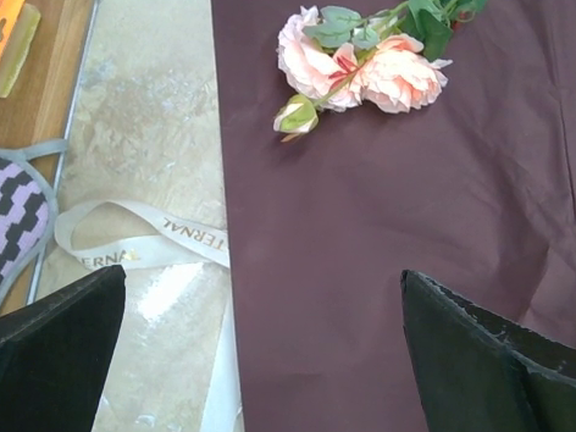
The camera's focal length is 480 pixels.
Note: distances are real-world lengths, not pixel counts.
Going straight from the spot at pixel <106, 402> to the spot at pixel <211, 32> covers 30 cm.
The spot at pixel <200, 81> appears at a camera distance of 37 cm.
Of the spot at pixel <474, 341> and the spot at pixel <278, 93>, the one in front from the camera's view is the spot at pixel <474, 341>.
